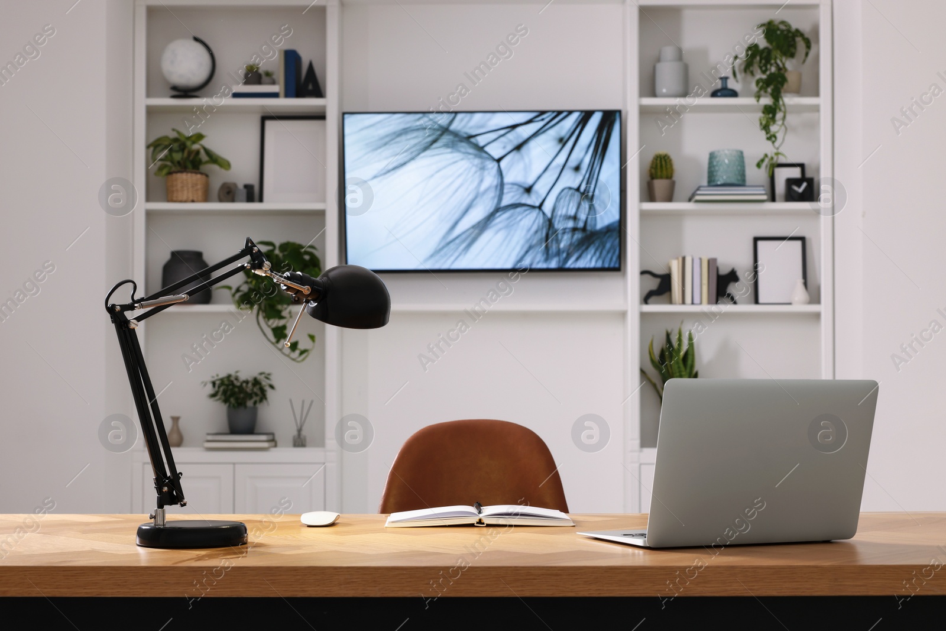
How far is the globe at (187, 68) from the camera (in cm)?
329.3
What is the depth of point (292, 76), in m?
3.314
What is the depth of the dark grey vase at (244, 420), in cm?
325.4
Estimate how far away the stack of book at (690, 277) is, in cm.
326.0
